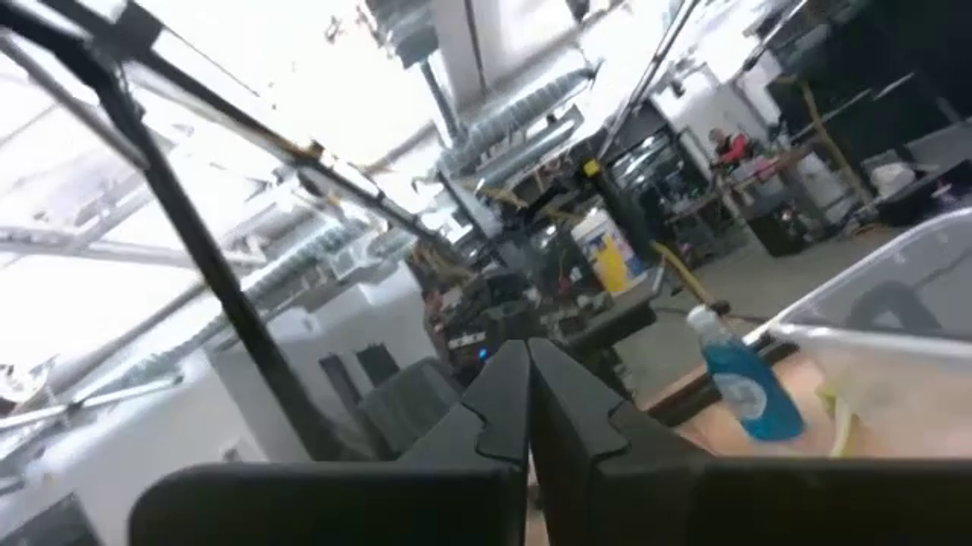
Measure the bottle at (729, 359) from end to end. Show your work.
Physical size ≈ 17.0 cm
Edge pixels: (694, 308), (785, 439)
Size in the image = √((785 - 694)² + (439 - 308)²) = 160 px
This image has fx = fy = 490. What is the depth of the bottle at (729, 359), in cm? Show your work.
Distance = focal length × physical size / size in the image = 490 × 17.0 / 160 = 52.1 cm
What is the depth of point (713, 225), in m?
5.568
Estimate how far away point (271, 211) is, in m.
4.489
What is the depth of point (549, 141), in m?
5.570
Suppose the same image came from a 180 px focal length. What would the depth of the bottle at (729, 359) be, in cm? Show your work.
Distance = focal length × physical size / size in the image = 180 × 17.0 / 160 = 19.1 cm
